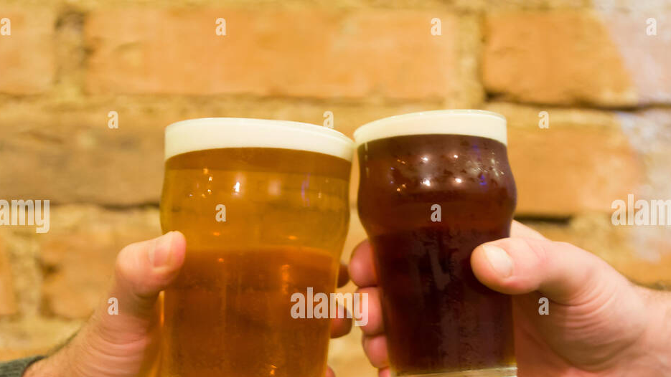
The spot at (161, 3) and the pint glass of golden beer near (250, 292): which of them is farther from the lens?
The spot at (161, 3).
Who's farther from the camera here, the orange brick near (272, 52) or the beer glass rim near (254, 137)?
The orange brick.
please estimate depth for the spot at (306, 261)
533 mm.
How far does the camera sit from the spot at (138, 269)?
535 mm.
Find the depth of the spot at (623, 302).
605 mm.
Distance from the orange brick near (272, 52) to the pint glass of golden beer near (250, 292)?
302 mm.
